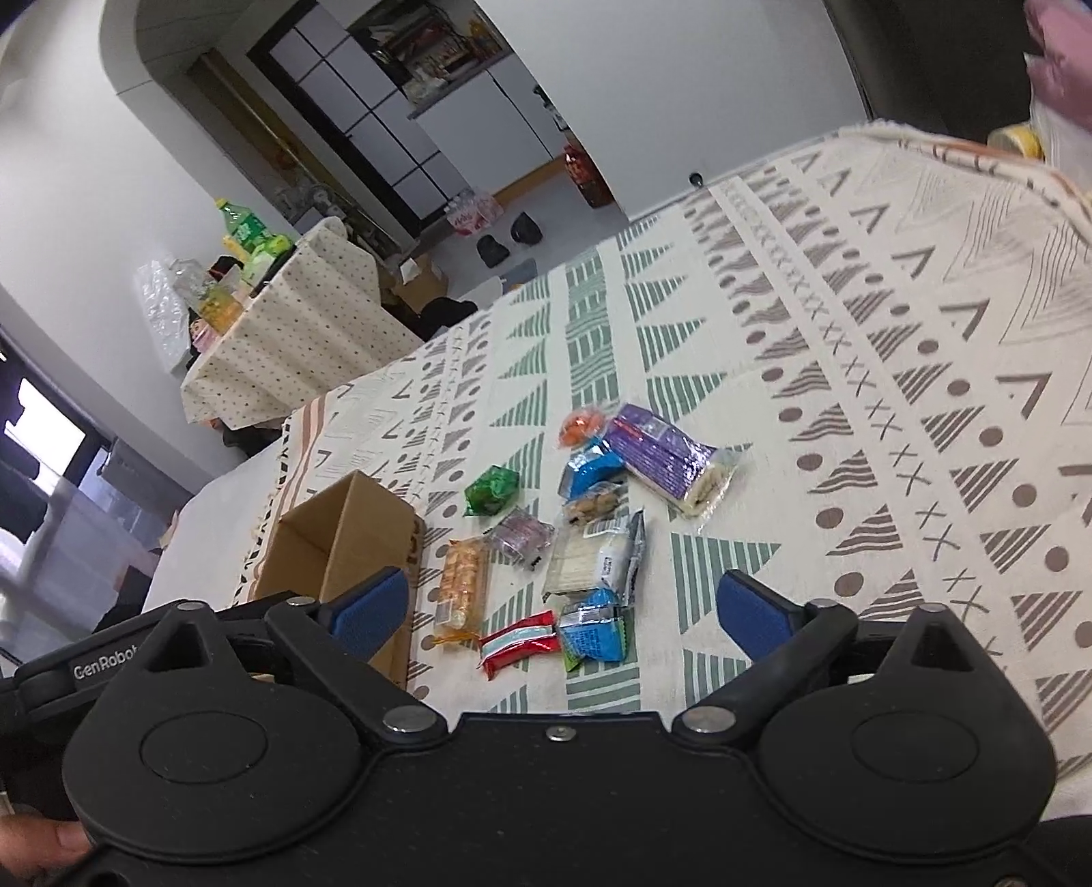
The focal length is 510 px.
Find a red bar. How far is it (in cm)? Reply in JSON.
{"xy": [518, 648], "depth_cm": 33.0}
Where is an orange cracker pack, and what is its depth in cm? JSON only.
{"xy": [463, 591], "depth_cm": 38.6}
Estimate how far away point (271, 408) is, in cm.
100.9
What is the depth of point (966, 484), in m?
0.224
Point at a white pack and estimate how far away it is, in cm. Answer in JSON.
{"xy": [594, 557], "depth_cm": 32.8}
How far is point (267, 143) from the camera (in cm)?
252.0
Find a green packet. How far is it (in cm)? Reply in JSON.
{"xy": [492, 490], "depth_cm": 42.9}
